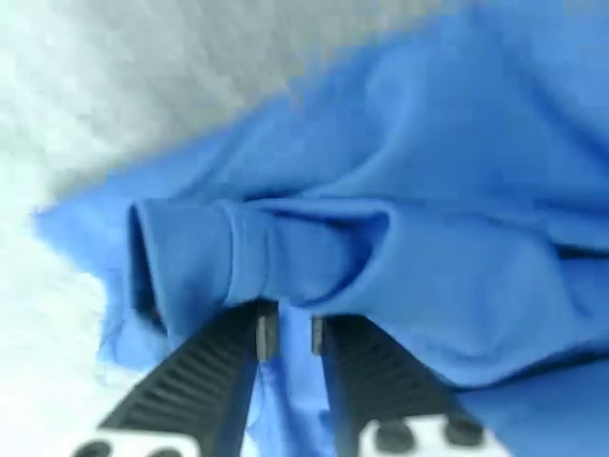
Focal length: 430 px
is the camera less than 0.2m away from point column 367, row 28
yes
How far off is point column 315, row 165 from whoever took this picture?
0.125m
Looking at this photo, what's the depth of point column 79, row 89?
0.127m
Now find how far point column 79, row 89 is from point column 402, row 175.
0.098m
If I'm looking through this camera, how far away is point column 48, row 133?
0.132m
